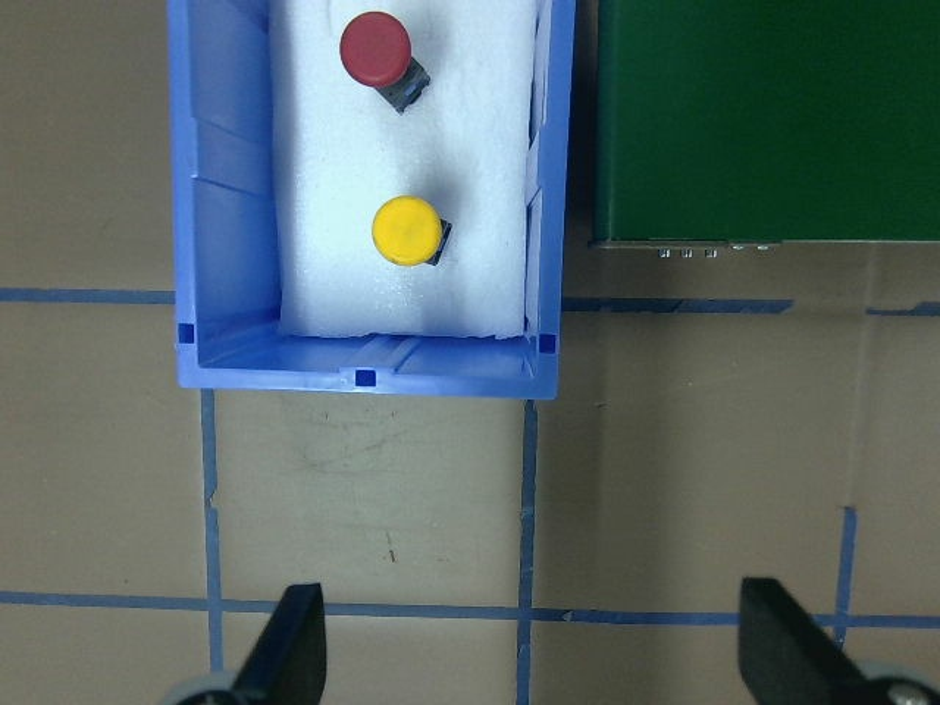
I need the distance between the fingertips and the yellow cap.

The yellow cap is located 10.1 inches from the end effector's fingertips.

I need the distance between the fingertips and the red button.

The red button is located 12.2 inches from the end effector's fingertips.

